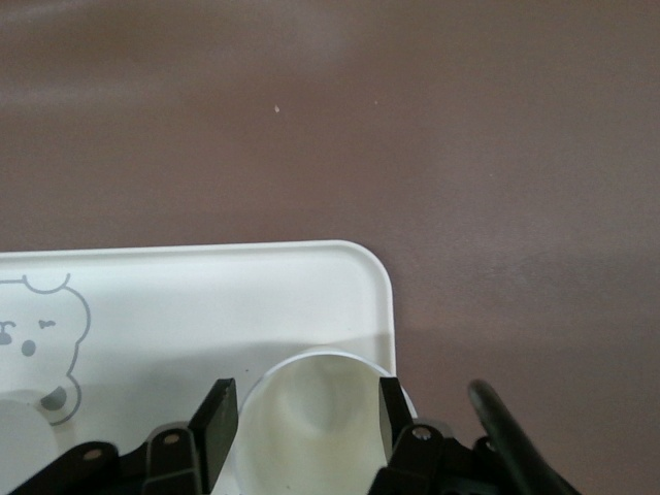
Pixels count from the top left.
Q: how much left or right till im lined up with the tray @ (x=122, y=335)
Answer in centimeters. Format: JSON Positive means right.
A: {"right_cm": -11.7}
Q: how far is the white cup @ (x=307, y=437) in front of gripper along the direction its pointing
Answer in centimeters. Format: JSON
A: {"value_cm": 5.8}
